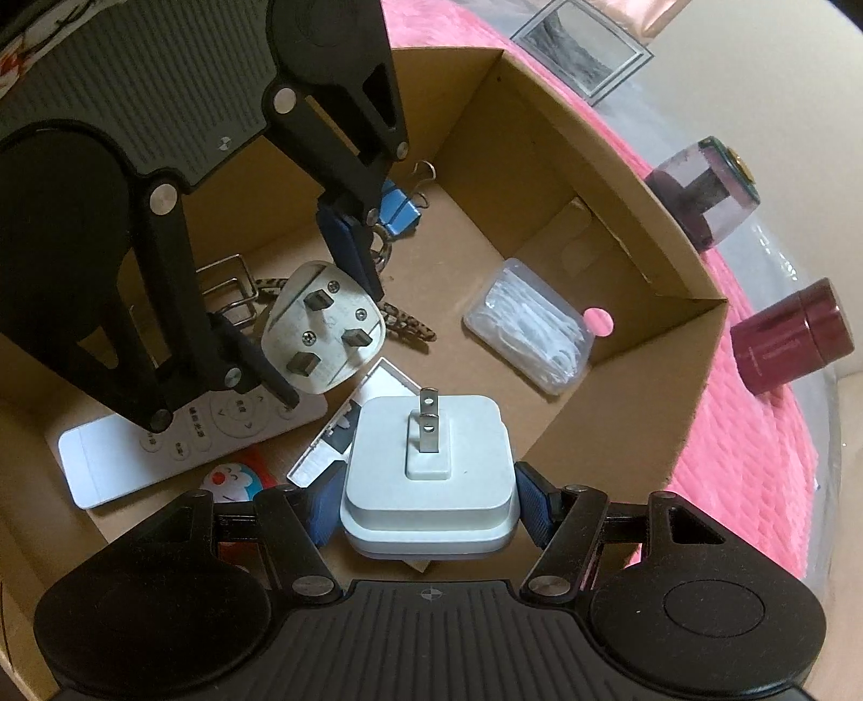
Estimate the white charger @ (430, 485)'s real width, not how big it looks in the image.
[a] 5.3 centimeters
[b] 9.0 centimeters
a
Out of the white charger @ (430, 485) and the remote, which is closer in?
[a] the remote
[b] the white charger
b
